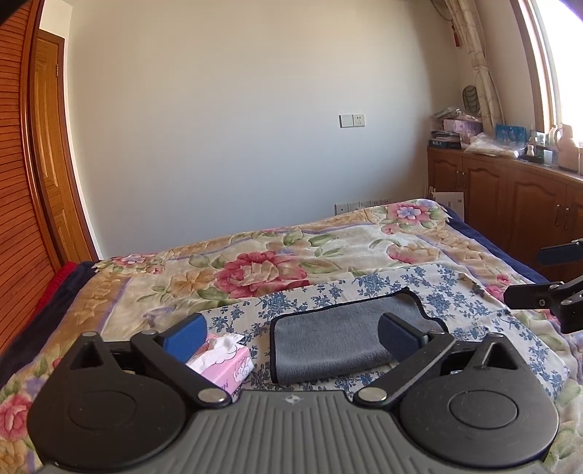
Q1. From this vantage point, how far off is the blue-flowered cloth at 454,292?
A1. 20.6 inches.

Q2. i need the depth for point 160,54
A2. 47.3 inches.

Q3. What's the as-the-crow-flies distance from the towel at 347,340 to point 160,54?
A3. 72.3 inches.

Q4. What distance is point 145,140 from the camera at?
A4. 55.9 inches.

Q5. Can you tell how far the towel at 347,340 is from the camera?
A5. 17.3 inches.

Q6. Could you estimate how far point 233,318 is from the camera?
A6. 22.1 inches.

Q7. Give an estimate of the distance between the blue-flowered cloth at 454,292 and point 208,102.
A7. 62.7 inches.

Q8. What is the depth value of point 315,261?
A8. 31.6 inches.

